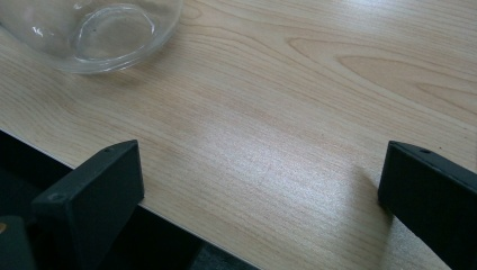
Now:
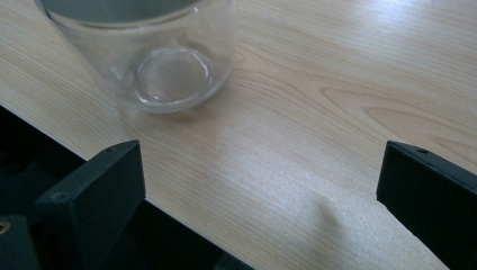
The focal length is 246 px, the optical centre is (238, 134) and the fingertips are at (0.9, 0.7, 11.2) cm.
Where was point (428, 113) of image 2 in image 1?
[407, 57]
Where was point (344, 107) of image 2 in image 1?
[314, 57]
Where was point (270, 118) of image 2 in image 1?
[229, 74]
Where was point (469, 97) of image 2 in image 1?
[453, 38]
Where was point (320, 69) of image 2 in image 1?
[285, 19]
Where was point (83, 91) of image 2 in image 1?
[11, 59]
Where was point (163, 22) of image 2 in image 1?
out of view
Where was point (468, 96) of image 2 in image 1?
[451, 37]
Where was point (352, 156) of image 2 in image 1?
[324, 109]
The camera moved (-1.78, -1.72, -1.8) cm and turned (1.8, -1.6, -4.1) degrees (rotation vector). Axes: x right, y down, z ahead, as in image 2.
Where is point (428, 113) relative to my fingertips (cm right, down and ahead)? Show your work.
In image 1: (407, 57)
Lens distortion: small
Corrected for the turn = (407, 57) rotated by (-1.8, 1.6, 4.1) degrees = (421, 77)
Shift in y = 77 - 113 = -36 px
Pixels from centre = 77 - 134 = -57 px
Depth = (focal length * move down - pixels from centre * move ahead) / shift = (246 * (-1.72) - (-57) * (-1.8)) / (-36) = (-423.12 - 102.6) / (-36) = -525.72 / (-36) = 14.6 cm
Right of the camera = (x - centre x) * depth / focal length = (428 - 238) * 14.6 / 246 = 11.3 cm
Down from the camera = (y - centre y) * depth / focal length = (113 - 134) * 14.6 / 246 = -1.2 cm
Offset = (right, down, depth) - fingertips = (11.3, -1.2, 14.6) - (0.9, 0.7, 11.2) = (10.4, -1.9, 3.4) cm
Between the fingers? no
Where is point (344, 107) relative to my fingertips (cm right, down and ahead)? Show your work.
In image 1: (314, 57)
Lens distortion: small
Corrected for the turn = (314, 57) rotated by (-1.8, 1.6, 4.1) degrees = (326, 71)
Shift in y = 71 - 107 = -36 px
Pixels from centre = 71 - 134 = -63 px
Depth = (focal length * move down - pixels from centre * move ahead) / shift = (246 * (-1.72) - (-63) * (-1.8)) / (-36) = (-423.12 - 113.4) / (-36) = -536.52 / (-36) = 14.9 cm
Right of the camera = (x - centre x) * depth / focal length = (344 - 238) * 14.9 / 246 = 6.4 cm
Down from the camera = (y - centre y) * depth / focal length = (107 - 134) * 14.9 / 246 = -1.6 cm
Offset = (right, down, depth) - fingertips = (6.4, -1.6, 14.9) - (0.9, 0.7, 11.2) = (5.5, -2.3, 3.7) cm
Between the fingers? no
